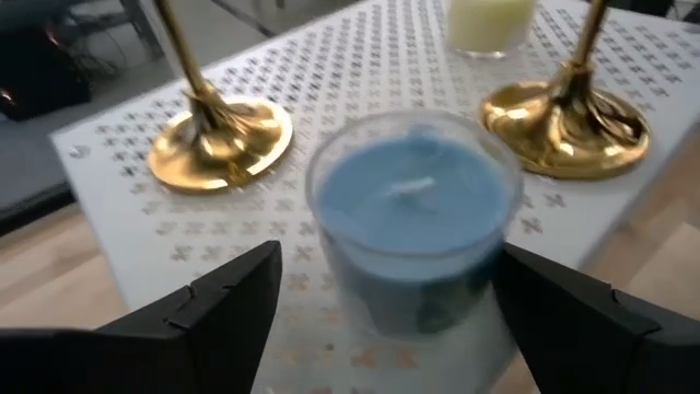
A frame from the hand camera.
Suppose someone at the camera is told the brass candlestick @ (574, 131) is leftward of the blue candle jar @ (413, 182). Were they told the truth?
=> no
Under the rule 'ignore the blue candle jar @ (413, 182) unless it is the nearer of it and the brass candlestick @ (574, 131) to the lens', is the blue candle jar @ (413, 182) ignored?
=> no
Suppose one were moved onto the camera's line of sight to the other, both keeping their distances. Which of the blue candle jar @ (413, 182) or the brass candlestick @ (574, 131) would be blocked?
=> the brass candlestick
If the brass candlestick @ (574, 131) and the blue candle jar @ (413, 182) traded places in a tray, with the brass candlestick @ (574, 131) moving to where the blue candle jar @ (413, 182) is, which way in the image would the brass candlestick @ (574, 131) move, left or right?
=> left
